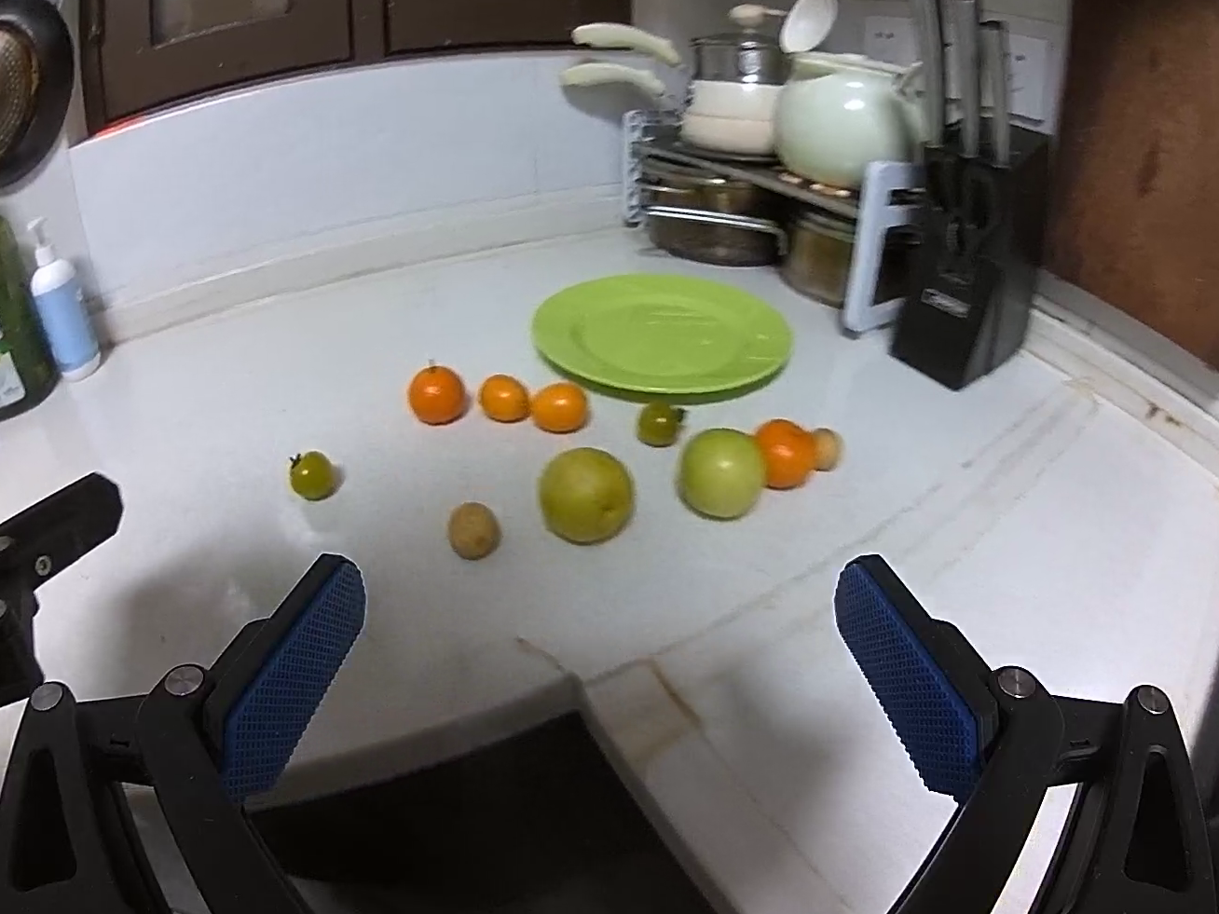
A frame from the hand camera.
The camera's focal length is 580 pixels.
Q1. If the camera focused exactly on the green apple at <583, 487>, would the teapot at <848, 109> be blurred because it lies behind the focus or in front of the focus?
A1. Behind the focus.

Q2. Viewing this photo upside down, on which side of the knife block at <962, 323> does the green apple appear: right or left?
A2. Right.

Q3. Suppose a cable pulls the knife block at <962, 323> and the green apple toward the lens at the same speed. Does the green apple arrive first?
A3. Yes.

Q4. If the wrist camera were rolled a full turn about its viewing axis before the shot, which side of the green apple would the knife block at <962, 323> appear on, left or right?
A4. Right.

